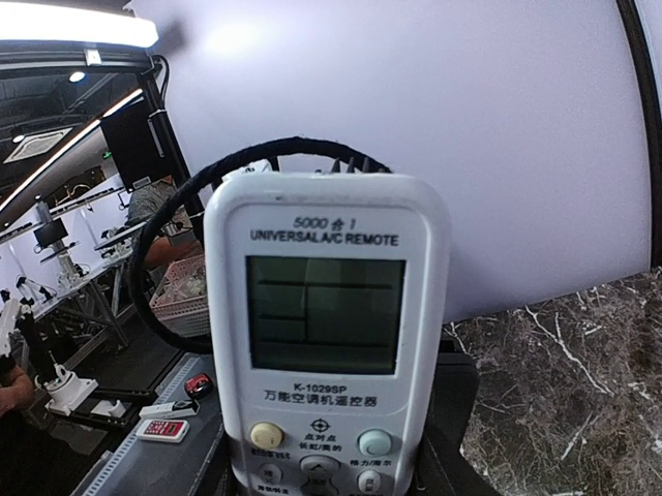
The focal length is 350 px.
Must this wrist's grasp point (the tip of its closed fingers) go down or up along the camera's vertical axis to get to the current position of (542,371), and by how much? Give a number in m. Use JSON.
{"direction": "down", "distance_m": 0.144}

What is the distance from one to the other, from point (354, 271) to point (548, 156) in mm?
683

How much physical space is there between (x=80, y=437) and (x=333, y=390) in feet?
3.225

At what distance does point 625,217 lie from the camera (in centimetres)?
56.6

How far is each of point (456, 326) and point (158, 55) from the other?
86.5 cm

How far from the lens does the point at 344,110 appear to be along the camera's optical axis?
2.048 ft

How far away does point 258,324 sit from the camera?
0.244 feet

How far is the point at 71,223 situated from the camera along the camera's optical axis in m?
2.952

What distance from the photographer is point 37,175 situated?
3.738 meters

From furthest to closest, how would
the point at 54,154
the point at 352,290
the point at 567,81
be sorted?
the point at 54,154
the point at 567,81
the point at 352,290

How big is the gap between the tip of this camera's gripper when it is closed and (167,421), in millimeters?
710

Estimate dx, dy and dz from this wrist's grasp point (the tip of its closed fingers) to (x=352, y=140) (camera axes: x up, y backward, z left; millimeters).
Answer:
(256, -550, -58)

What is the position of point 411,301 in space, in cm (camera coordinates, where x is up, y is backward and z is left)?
(-1.1, -7.1, -1.8)

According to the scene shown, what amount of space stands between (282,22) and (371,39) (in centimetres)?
17.4

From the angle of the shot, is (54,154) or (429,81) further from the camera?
(54,154)

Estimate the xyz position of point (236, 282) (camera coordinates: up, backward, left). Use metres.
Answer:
(-0.007, -0.073, 0.018)

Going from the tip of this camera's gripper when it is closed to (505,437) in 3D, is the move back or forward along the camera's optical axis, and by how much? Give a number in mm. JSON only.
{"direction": "forward", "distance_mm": 301}

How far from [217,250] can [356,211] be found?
3.0 centimetres

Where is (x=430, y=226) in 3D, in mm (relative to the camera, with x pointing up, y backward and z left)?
(4, -68, -22)

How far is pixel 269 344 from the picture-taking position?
7.5 centimetres

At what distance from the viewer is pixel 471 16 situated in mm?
507

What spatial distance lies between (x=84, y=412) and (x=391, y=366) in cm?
102.3

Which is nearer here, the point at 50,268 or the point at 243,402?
the point at 243,402

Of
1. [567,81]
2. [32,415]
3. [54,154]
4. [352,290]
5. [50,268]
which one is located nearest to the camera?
[352,290]

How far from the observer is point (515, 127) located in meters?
0.567

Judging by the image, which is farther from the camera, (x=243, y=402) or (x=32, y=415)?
(x=32, y=415)

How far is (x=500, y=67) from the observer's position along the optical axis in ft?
1.747
